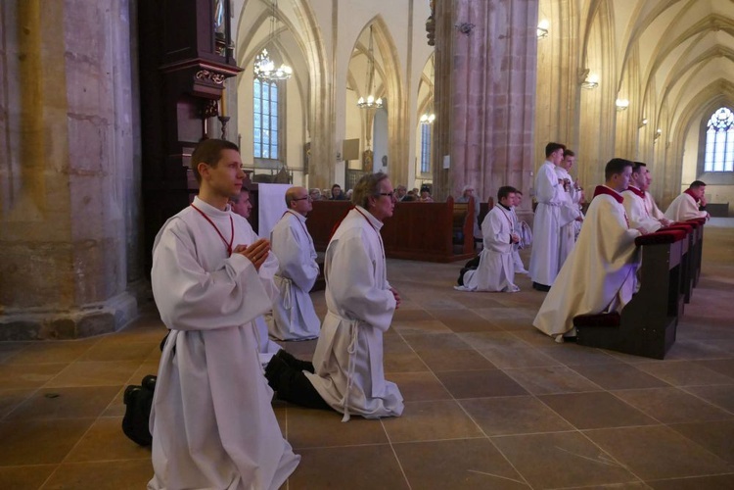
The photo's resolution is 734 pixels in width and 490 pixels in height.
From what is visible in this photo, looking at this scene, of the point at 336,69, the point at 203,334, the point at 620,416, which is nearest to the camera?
the point at 203,334

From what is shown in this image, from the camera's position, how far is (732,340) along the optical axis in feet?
17.6

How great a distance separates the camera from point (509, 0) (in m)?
12.9

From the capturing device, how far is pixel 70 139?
501 cm

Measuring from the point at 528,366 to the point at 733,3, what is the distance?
102 ft

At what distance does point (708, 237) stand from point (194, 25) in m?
18.4

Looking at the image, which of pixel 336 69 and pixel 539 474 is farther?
pixel 336 69

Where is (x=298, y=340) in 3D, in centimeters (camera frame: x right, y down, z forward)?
(-65, 89, 529)

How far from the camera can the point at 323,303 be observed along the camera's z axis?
7020 mm

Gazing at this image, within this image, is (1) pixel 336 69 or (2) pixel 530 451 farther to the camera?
(1) pixel 336 69

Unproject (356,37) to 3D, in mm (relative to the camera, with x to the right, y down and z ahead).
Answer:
(-434, -8749, 23859)

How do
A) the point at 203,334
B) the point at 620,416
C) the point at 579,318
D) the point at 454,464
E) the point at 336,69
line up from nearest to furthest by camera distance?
the point at 203,334 → the point at 454,464 → the point at 620,416 → the point at 579,318 → the point at 336,69

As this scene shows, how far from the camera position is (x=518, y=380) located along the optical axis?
416 cm

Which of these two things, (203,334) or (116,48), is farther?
(116,48)

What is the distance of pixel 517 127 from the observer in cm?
1317

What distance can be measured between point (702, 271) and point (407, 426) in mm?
9019

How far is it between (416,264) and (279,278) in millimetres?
5695

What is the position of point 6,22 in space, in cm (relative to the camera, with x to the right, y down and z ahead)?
(-315, -194, 493)

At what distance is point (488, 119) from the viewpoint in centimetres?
1323

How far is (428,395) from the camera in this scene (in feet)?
12.6

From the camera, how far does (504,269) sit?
313 inches

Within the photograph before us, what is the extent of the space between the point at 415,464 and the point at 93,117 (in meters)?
4.25

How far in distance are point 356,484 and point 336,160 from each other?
21413mm
